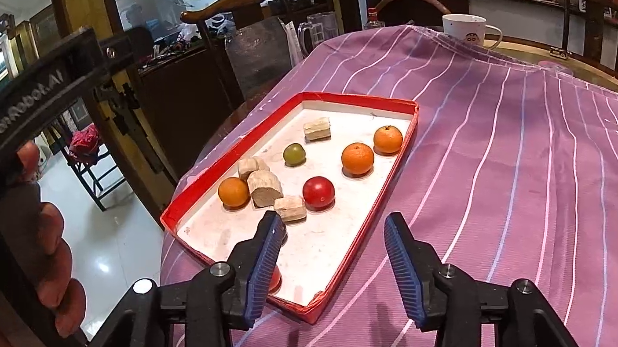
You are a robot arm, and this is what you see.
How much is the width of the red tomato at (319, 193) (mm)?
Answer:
approx. 31mm
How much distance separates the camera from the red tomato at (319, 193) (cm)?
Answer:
approx. 25.5cm
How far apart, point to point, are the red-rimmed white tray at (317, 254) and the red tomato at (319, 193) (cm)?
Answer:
approx. 5.9cm
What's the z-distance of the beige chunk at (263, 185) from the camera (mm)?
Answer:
approx. 266mm
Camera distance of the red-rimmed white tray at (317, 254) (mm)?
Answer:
approx. 224mm
